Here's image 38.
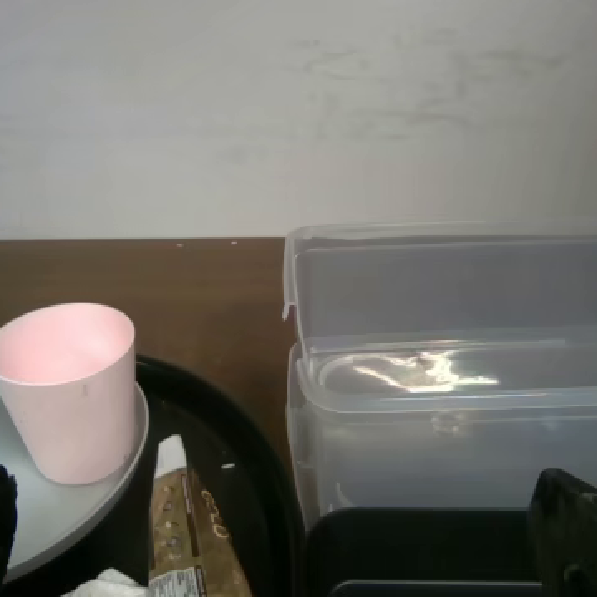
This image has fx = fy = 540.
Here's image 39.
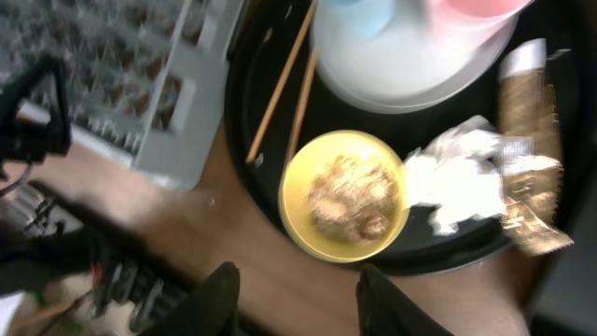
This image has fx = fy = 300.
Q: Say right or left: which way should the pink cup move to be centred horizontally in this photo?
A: Left.
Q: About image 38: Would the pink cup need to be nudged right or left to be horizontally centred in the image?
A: Right.
